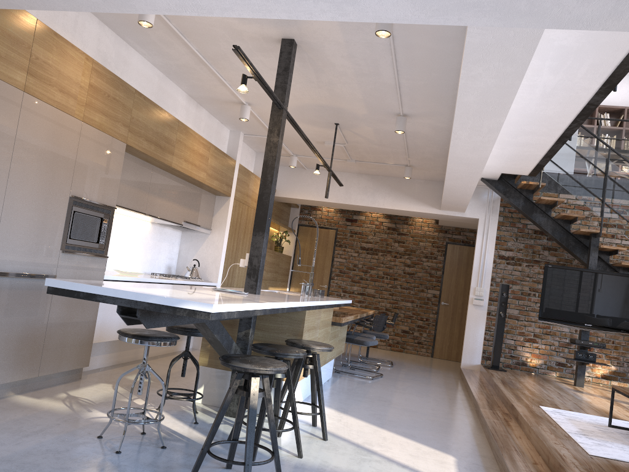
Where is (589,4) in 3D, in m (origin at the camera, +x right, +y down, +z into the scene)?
(1.05, -0.91, 2.07)

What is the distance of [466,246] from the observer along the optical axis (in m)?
9.95

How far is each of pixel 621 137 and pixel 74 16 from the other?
749 cm

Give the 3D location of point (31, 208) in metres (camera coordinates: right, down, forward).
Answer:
(-1.89, -0.24, 3.63)

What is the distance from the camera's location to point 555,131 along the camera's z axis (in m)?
5.41

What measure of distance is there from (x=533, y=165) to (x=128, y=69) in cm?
482

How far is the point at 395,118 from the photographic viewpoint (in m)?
5.71

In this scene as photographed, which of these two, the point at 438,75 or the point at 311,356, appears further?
the point at 438,75

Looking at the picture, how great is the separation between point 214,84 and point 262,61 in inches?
36.9

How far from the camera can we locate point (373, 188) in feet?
28.3

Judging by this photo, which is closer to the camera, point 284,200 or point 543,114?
point 543,114

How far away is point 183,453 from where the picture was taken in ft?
10.1

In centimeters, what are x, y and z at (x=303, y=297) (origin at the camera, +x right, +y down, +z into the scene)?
(-10, 48, 500)

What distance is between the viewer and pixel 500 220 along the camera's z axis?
322 inches

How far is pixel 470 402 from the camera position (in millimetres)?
5964

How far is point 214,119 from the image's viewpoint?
6.63m

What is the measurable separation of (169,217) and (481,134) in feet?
11.0

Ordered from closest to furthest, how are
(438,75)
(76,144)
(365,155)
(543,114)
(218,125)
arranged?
(76,144)
(438,75)
(543,114)
(218,125)
(365,155)

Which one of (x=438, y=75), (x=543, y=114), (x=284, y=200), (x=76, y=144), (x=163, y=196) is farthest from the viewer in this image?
(x=284, y=200)

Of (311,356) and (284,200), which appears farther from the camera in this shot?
(284,200)

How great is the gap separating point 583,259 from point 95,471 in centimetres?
683

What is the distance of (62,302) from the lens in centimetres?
406

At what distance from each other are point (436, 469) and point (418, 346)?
6637 millimetres
